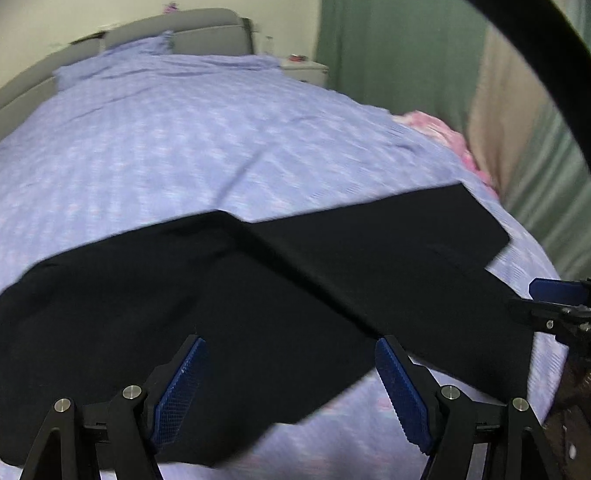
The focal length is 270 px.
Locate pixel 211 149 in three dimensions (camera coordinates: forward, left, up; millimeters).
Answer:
(549, 181, 201)

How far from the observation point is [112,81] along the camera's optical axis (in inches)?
34.14

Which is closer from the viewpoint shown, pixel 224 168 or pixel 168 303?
pixel 168 303

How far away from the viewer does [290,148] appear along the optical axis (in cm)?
57.8

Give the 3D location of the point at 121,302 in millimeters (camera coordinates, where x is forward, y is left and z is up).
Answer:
(282, 220, -73)

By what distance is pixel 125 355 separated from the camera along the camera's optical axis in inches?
9.59

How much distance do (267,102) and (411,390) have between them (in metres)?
0.88

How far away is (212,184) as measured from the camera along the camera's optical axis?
0.47 meters

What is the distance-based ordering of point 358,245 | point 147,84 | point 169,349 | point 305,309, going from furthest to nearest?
point 147,84
point 358,245
point 305,309
point 169,349

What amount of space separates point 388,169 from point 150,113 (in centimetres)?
73.5

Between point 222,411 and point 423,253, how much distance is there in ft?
1.25

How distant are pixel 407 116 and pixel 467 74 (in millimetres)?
441

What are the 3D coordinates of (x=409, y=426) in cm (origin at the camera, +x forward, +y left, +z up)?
(6.7, -3.9, -6.0)

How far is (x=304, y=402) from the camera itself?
0.24 metres

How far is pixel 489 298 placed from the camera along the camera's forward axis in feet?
1.22

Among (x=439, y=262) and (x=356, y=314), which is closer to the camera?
(x=356, y=314)

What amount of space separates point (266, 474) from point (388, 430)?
14.6 centimetres

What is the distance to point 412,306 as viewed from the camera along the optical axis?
0.35 metres

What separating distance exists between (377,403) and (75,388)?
361 millimetres

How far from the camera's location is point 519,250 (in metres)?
0.48

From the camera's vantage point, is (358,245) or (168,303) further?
(358,245)

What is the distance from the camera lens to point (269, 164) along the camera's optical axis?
1.732 feet

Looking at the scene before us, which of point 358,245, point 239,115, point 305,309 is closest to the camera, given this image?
point 305,309
